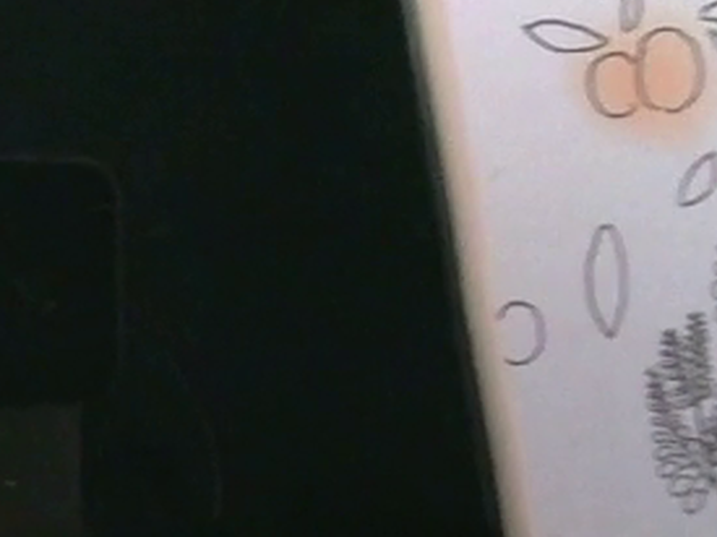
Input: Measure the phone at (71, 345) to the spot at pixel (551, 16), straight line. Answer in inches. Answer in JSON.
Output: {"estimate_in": 2.3}
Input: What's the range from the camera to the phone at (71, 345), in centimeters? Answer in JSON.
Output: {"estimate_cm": 9.8}
